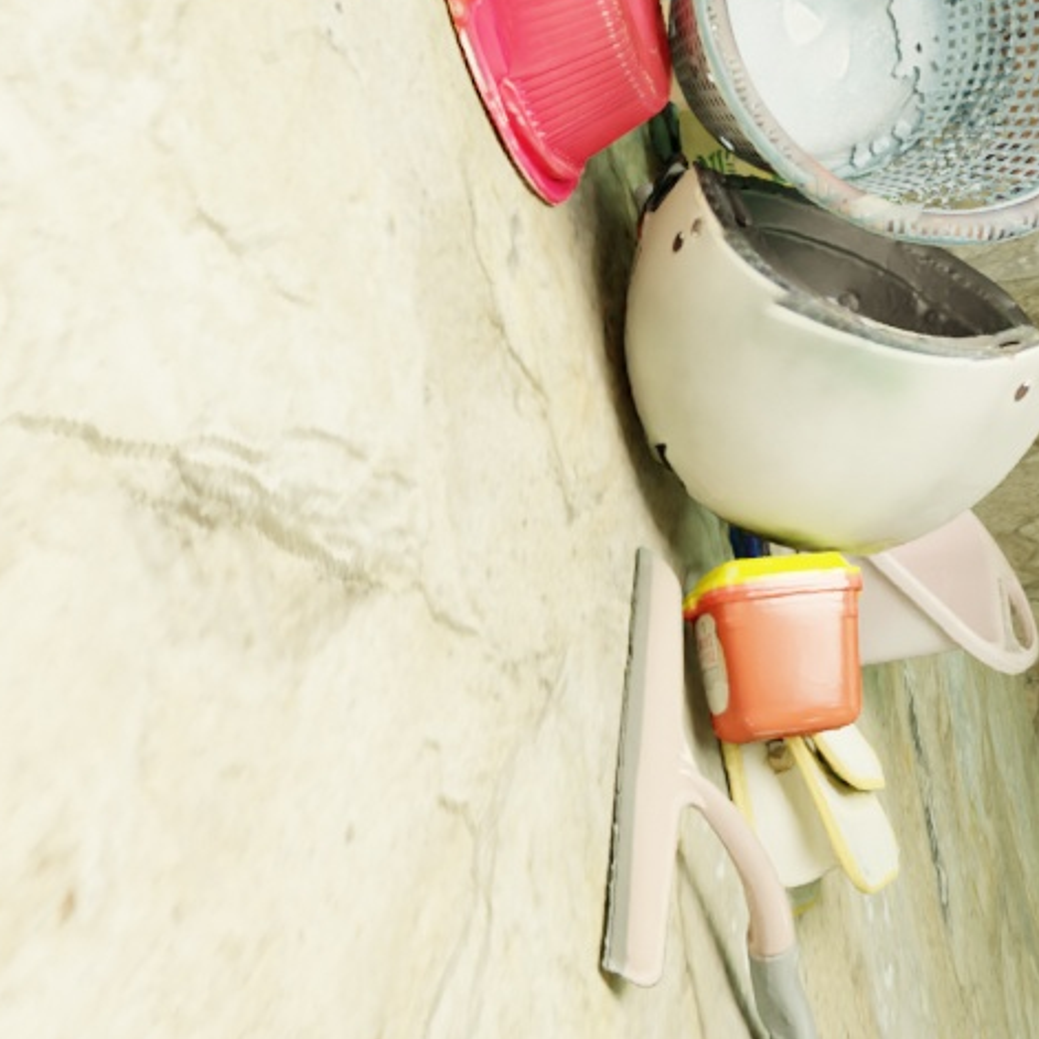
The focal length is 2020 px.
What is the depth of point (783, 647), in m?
0.900
